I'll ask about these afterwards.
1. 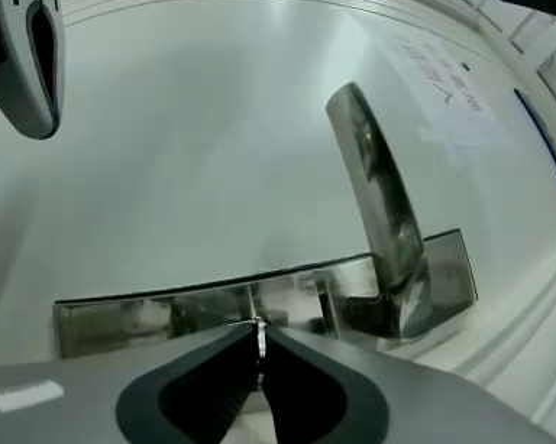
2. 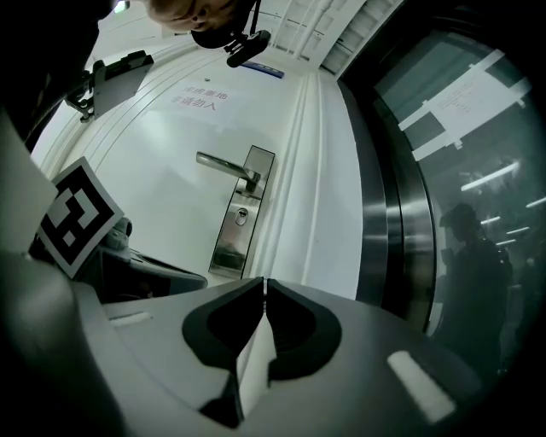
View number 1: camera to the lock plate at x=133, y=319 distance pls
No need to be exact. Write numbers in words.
Eleven centimetres
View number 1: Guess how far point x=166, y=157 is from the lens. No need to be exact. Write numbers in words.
Fifteen centimetres
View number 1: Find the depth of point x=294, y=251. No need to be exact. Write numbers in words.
Fifteen centimetres
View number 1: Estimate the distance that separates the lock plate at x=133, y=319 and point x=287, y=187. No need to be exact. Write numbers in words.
Fourteen centimetres
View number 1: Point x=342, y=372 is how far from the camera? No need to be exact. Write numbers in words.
Six centimetres
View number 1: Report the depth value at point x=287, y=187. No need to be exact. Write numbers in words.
Sixteen centimetres
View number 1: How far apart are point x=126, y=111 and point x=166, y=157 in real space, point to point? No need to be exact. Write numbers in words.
Seven centimetres
